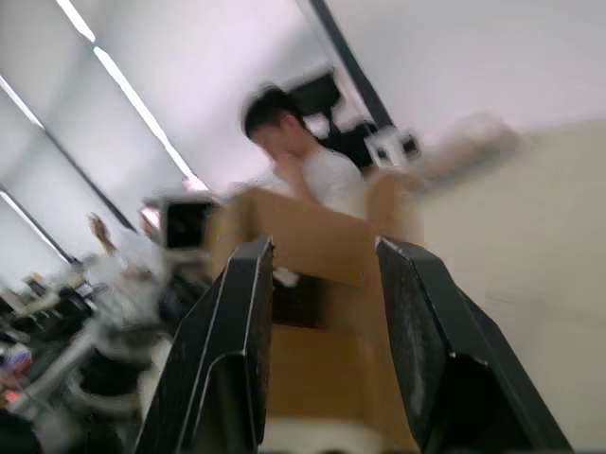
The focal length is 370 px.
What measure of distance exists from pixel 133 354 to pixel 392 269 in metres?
0.34

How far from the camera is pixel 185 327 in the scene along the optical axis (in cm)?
6.6

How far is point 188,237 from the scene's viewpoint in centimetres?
25.2

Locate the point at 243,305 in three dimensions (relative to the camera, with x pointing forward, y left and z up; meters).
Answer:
(0.067, 0.011, -0.015)

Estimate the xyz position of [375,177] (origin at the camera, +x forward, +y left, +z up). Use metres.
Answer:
(0.134, -0.026, 0.017)

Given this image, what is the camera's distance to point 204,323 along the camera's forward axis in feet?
0.21

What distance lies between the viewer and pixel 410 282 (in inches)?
2.92

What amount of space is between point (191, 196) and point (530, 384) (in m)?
0.23

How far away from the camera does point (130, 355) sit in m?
0.35

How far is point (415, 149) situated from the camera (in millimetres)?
810

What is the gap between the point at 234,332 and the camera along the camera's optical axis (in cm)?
6.2

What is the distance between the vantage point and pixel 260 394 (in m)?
0.07

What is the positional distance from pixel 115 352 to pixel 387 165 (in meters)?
0.67

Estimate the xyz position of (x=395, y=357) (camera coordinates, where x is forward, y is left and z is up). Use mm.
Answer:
(83, -21, -30)

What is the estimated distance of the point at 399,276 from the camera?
8.1 cm

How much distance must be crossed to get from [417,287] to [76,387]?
1.406ft
